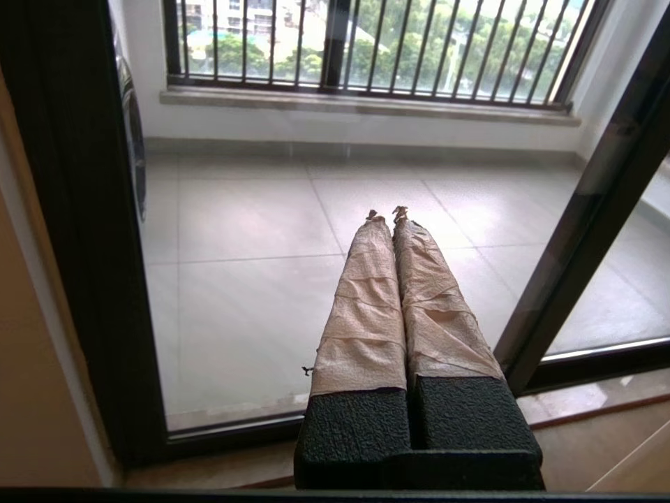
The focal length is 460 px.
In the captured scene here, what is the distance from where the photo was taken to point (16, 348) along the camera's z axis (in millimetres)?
713

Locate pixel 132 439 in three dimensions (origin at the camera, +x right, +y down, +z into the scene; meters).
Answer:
(-0.493, 0.459, 1.106)

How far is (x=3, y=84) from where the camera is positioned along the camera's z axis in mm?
558

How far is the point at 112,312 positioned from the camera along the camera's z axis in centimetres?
84.3

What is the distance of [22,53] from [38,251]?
28.1 cm

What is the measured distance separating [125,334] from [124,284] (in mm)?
135

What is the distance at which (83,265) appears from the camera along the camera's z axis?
75.5 centimetres

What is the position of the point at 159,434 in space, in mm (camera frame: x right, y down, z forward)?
(-428, 446, 1106)

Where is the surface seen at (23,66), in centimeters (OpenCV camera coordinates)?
(-37.5, -22.3, 55.5)

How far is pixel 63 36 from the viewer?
0.550m

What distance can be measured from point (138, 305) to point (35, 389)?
21.1 centimetres

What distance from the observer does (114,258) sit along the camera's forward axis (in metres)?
0.766

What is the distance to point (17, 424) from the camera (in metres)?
0.835

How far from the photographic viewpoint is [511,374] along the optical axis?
124.4 cm

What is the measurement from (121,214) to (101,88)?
19.8 cm

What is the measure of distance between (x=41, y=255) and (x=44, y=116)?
0.220 m

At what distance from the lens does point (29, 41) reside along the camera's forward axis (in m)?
0.544

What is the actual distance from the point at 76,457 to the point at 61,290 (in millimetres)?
393
